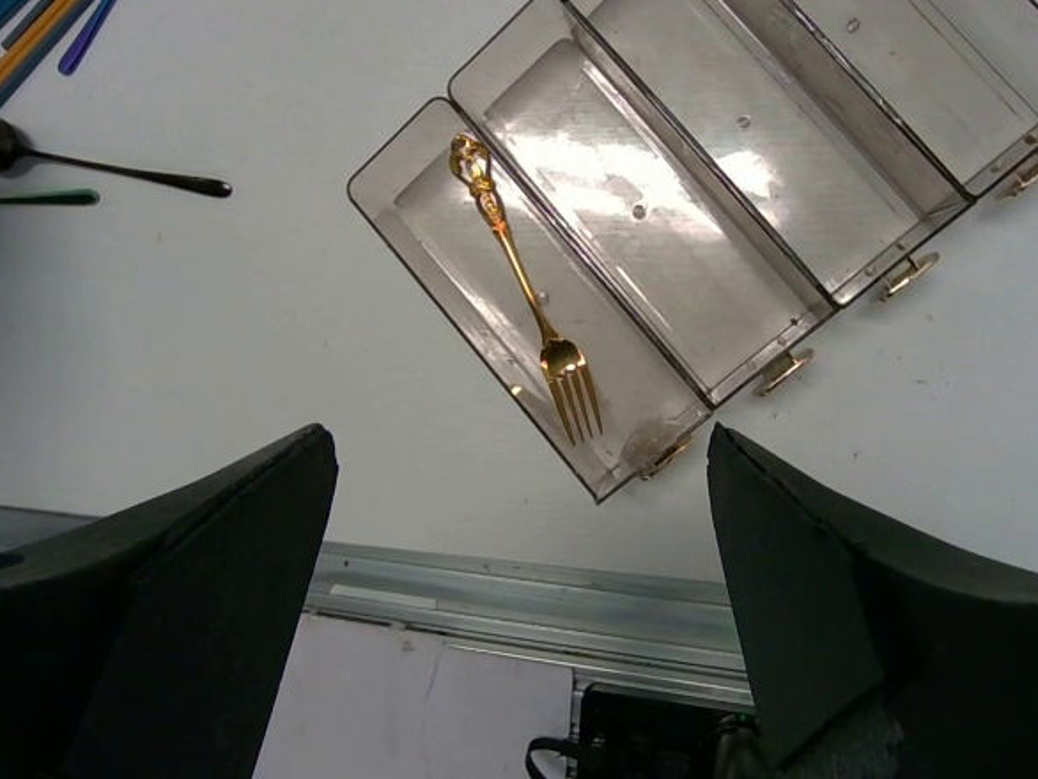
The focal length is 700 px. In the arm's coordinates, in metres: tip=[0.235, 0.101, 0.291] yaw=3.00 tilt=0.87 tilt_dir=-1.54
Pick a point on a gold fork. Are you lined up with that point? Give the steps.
Gold fork: at (564, 360)
Going straight down, the gripper lands at: (631, 375)
Offset right in the picture ≈ -0.041 m
Offset up in the picture ≈ 0.009 m
Picture right, in the arm's axes = (cos(yaw), sin(yaw)) = (cos(3.00), sin(3.00)) = (-0.990, 0.141)
Picture up, in the arm's axes = (-sin(yaw), cos(yaw)) = (-0.141, -0.990)
Move = offset right × picture right + offset up × picture up = -0.041 × (-0.990, 0.141) + 0.009 × (-0.141, -0.990) = (0.039, -0.015) m
New position = tip + move = (0.235, 0.101) + (0.039, -0.015) = (0.274, 0.086) m
Distance to move = √(0.039² + (-0.015)²) = 0.042 m
Lined up (within 0.02 m)? 0.042 ≥ 0.02, so no
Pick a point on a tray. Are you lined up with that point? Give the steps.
Tray: at (638, 195)
Going straight down, the gripper lands at: (631, 375)
Offset right in the picture ≈ 0.003 m
Offset up in the picture ≈ 0.108 m
Picture right, in the arm's axes = (cos(yaw), sin(yaw)) = (cos(3.00), sin(3.00)) = (-0.990, 0.141)
Picture up, in the arm's axes = (-sin(yaw), cos(yaw)) = (-0.141, -0.990)
Move = offset right × picture right + offset up × picture up = 0.003 × (-0.990, 0.141) + 0.108 × (-0.141, -0.990) = (-0.018, -0.106) m
New position = tip + move = (0.235, 0.101) + (-0.018, -0.106) = (0.217, -0.005) m
Distance to move = √((-0.018)² + (-0.106)²) = 0.108 m
Lined up (within 0.02 m)? 0.108 ≥ 0.02, so no
